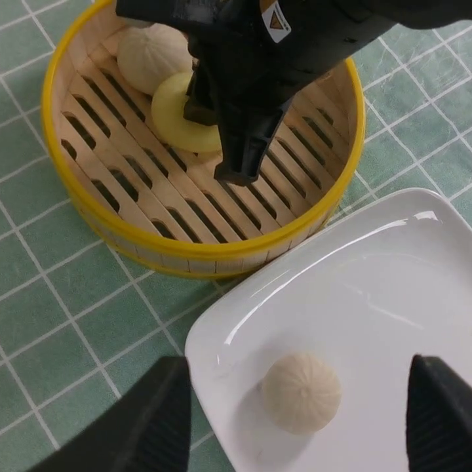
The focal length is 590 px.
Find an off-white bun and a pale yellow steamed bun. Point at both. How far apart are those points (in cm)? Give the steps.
Off-white bun: pixel (153, 55), depth: about 42.1 cm
Pale yellow steamed bun: pixel (177, 121), depth: about 41.6 cm
Offset across the image: about 5.1 cm
Depth offset = 42.1 - 41.6 = 0.5 cm
Total distance = sqrt(offset across the image^2 + depth offset^2) = sqrt(5.1^2 + 0.5^2) = 5.1 cm
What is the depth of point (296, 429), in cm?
37.9
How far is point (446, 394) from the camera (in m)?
0.098
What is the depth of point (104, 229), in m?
0.392
